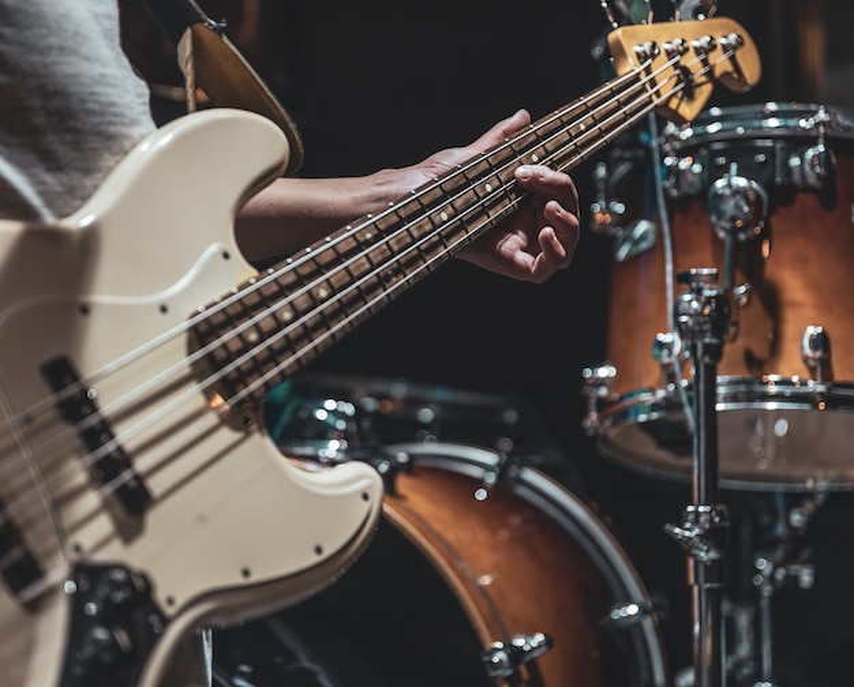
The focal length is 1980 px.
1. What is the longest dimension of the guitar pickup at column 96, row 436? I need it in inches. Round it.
It's 4 inches long.
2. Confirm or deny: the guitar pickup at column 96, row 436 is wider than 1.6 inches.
No
